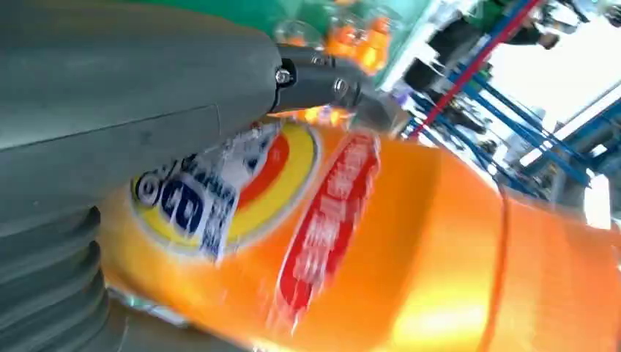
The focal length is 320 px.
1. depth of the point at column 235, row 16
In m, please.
0.345 meters
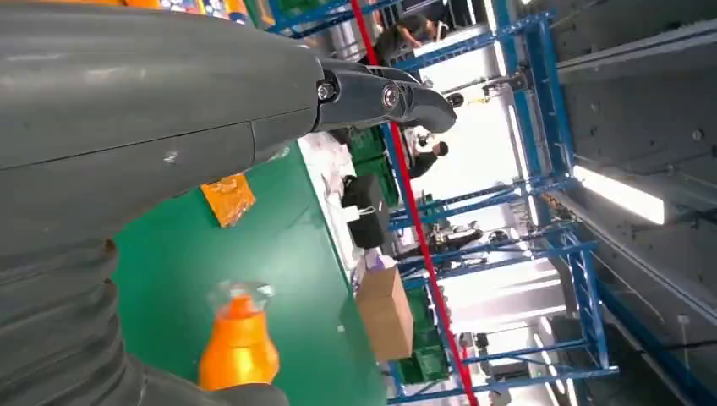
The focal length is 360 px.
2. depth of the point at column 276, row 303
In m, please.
0.655 meters
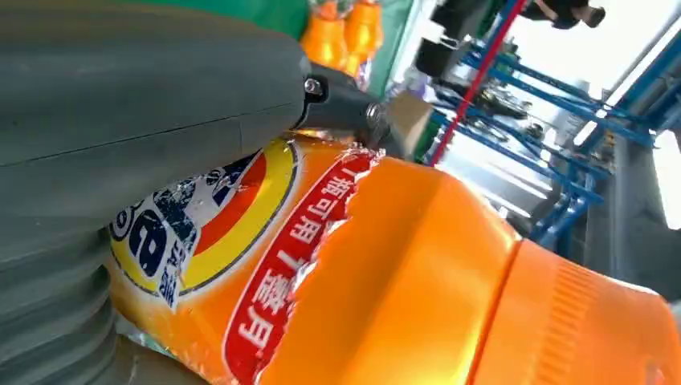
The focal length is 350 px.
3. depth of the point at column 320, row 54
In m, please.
0.489 meters
